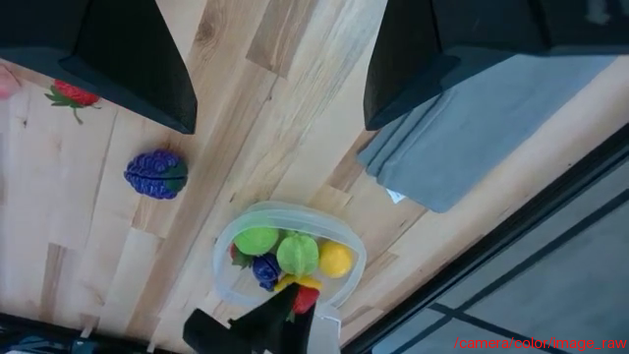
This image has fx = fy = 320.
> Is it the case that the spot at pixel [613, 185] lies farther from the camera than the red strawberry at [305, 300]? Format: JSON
{"answer": true}
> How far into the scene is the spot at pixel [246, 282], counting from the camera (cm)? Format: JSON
{"answer_cm": 44.4}
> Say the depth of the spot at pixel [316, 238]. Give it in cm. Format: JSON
{"answer_cm": 38.7}
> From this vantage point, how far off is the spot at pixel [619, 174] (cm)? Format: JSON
{"answer_cm": 142.4}
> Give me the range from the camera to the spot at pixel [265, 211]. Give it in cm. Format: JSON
{"answer_cm": 33.2}
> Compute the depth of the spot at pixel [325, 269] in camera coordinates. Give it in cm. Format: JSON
{"answer_cm": 38.5}
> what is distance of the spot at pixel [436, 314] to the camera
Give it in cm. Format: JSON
{"answer_cm": 207.9}
